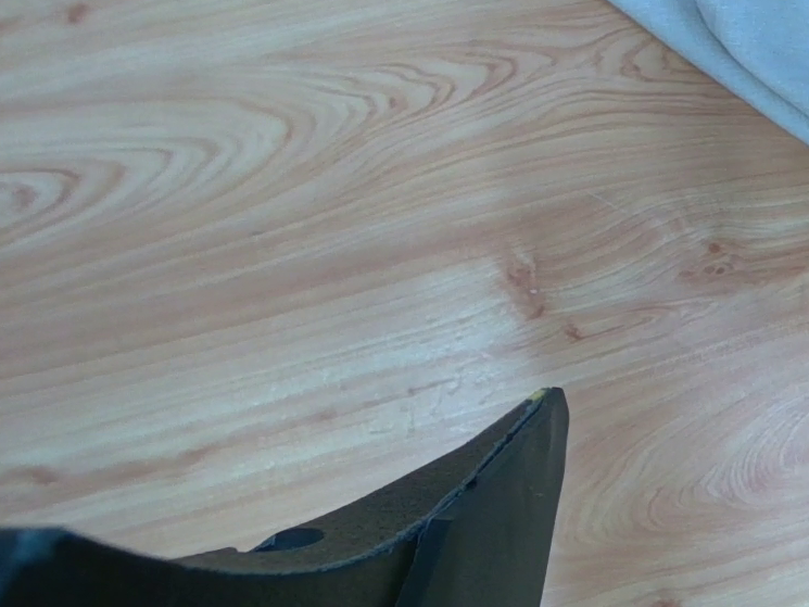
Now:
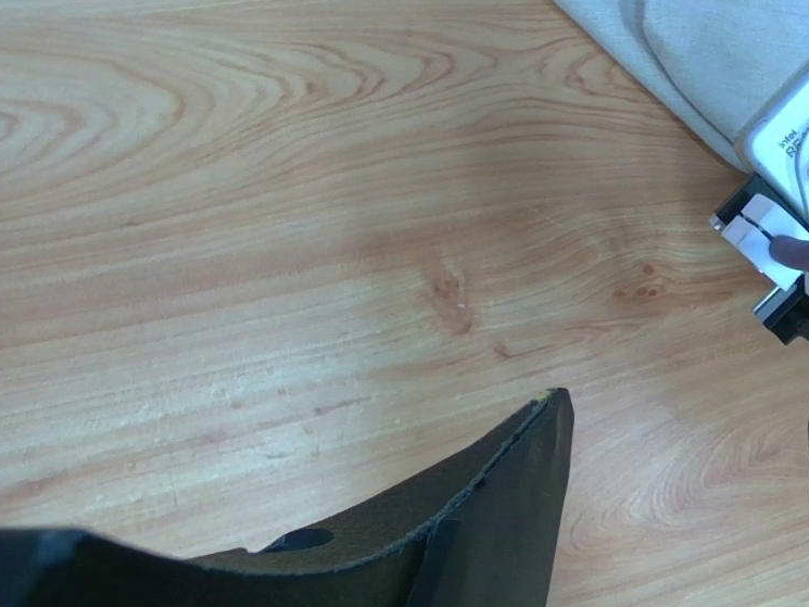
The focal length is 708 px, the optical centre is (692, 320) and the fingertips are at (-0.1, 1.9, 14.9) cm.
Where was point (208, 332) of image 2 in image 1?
[319, 323]
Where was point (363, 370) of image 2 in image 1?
[448, 354]
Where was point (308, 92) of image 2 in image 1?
[391, 106]
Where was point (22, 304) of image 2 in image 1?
[180, 305]
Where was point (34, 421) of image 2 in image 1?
[192, 401]
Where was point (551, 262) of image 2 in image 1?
[616, 246]
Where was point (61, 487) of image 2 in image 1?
[214, 456]
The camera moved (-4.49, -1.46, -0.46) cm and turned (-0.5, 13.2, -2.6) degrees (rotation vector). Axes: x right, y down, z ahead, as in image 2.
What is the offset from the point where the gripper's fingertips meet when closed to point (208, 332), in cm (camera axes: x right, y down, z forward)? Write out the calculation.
Match in image 1: (319, 323)
Lens distortion: small
Without the rotation = (319, 323) rotated by (0.5, -13.2, 2.6) degrees = (77, 293)
Disparity in x = 77 - 208 = -131 px
Pixels from centre = 77 - 692 = -615 px
Depth = (focal length · move right - pixels from centre · move ahead) / disparity = (708 · (-4.49) - (-615) · (-0.46)) / (-131) = (-3178.92 - 282.9) / (-131) = -3461.82 / (-131) = 26.4 cm
Right of the camera ≈ -18.3 cm
Down from the camera ≈ 0.5 cm
From the fingertips = (right, down, depth) - fingertips = (-18.3, 0.5, 26.4) - (-0.1, 1.9, 14.9) = (-18.2, -1.4, 11.5) cm
Between the fingers? no
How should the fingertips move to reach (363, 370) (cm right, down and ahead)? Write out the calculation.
Match in image 1: (448, 354)
Lens distortion: small
Without the rotation = (448, 354) rotated by (0.5, -13.2, 2.6) degrees = (245, 335)
Disparity in x = 245 - 363 = -118 px
Pixels from centre = 245 - 692 = -447 px
Depth = (focal length · move right - pixels from centre · move ahead) / disparity = (708 · (-4.49) - (-447) · (-0.46)) / (-118) = (-3178.92 - 205.62) / (-118) = -3384.54 / (-118) = 28.7 cm
Right of the camera ≈ -13.5 cm
Down from the camera ≈ 2.1 cm
From the fingertips = (right, down, depth) - fingertips = (-13.5, 2.1, 28.7) - (-0.1, 1.9, 14.9) = (-13.4, 0.2, 13.8) cm
Between the fingers? no
